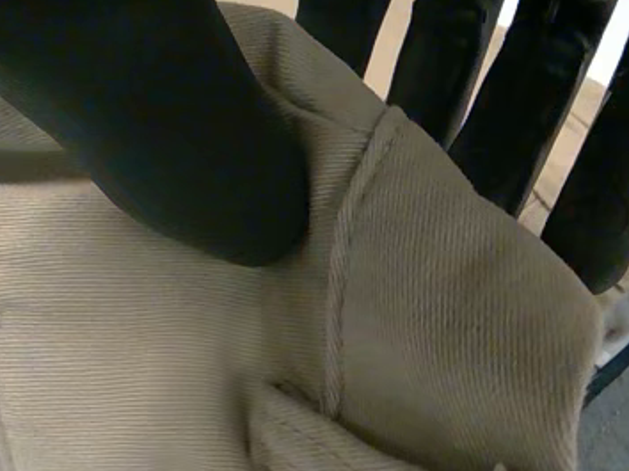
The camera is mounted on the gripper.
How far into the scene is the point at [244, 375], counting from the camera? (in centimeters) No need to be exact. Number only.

11

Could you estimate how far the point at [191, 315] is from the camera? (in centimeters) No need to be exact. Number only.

11

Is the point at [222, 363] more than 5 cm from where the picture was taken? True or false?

True

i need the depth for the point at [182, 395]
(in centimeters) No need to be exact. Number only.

11

